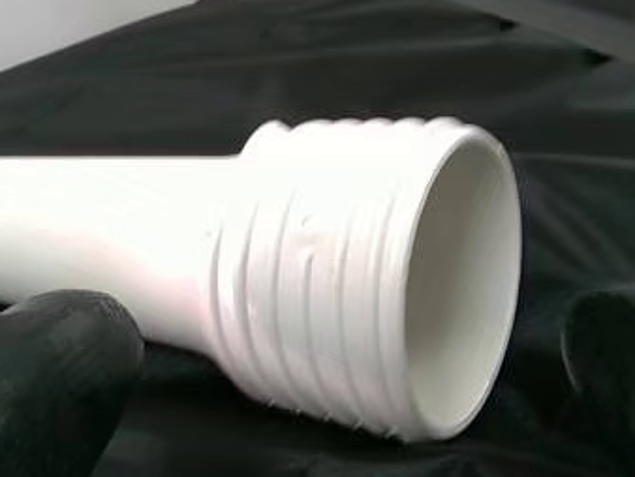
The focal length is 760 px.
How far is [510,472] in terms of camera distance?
0.374 feet

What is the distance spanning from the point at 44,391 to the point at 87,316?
0.051 feet

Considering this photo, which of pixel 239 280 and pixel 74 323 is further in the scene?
pixel 239 280

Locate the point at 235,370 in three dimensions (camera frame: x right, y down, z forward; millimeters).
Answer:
(-14, 22, 128)

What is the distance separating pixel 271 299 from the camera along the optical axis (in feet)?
0.387

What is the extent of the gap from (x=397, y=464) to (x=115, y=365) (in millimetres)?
57

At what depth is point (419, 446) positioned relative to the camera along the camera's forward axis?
125mm

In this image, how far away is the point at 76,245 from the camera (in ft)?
0.479

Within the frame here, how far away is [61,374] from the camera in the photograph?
7.5cm

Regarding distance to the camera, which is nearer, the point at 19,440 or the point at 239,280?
the point at 19,440

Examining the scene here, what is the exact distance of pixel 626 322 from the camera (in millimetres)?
89

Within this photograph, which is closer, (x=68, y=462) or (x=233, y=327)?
(x=68, y=462)

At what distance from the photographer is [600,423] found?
9.6 cm

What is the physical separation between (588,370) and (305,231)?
4.5 cm

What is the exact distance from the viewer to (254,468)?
131 millimetres

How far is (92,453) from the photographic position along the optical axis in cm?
8.1

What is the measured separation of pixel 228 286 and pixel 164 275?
16mm

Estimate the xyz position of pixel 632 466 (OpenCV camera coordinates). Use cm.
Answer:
(3.5, 2.6, 8.6)

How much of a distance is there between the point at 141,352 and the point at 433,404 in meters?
0.051

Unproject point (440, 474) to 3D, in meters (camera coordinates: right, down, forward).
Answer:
(0.020, 0.037, 0.120)
